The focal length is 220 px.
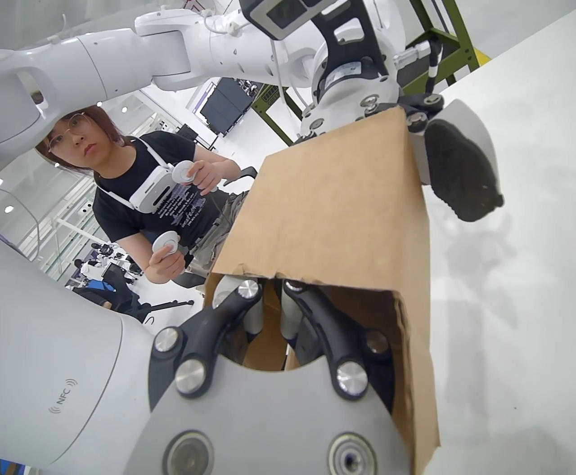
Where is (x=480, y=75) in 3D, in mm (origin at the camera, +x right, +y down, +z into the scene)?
(317, -237, 294)

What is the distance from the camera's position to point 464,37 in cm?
55.0

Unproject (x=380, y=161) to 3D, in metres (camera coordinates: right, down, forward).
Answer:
(0.044, -0.029, 0.090)

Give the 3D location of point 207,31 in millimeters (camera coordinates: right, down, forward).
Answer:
(-95, -272, 282)

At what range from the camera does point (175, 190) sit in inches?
25.88

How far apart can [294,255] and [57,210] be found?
574.0 cm

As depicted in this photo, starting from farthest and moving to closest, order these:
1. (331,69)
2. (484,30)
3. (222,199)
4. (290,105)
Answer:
1. (484,30)
2. (290,105)
3. (222,199)
4. (331,69)

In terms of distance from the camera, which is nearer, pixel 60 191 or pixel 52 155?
pixel 52 155

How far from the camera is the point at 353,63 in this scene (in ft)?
0.519

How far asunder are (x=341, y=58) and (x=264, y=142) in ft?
10.073

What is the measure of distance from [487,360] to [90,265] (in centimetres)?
500.7

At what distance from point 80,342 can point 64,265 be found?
531.0cm

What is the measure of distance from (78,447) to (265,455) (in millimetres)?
357

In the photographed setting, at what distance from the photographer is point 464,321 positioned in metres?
0.182

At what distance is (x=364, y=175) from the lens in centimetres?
9.1

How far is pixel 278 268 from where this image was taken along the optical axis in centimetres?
8.6

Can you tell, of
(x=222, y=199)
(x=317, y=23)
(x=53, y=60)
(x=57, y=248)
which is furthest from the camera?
(x=57, y=248)

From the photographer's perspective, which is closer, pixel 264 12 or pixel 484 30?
pixel 264 12

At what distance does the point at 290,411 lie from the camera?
0.052 m

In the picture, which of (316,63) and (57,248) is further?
(57,248)

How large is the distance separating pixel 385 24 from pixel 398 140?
0.171 meters

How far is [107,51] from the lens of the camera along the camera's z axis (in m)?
0.290

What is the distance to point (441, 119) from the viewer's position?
3.14 inches
